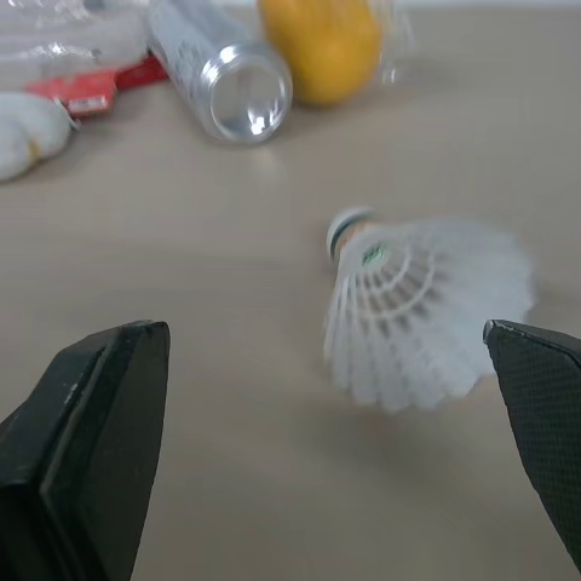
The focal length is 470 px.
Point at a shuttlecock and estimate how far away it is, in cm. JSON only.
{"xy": [425, 311], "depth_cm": 16.1}
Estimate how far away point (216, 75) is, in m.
0.258
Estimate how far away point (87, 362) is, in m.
0.071
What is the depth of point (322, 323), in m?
0.177
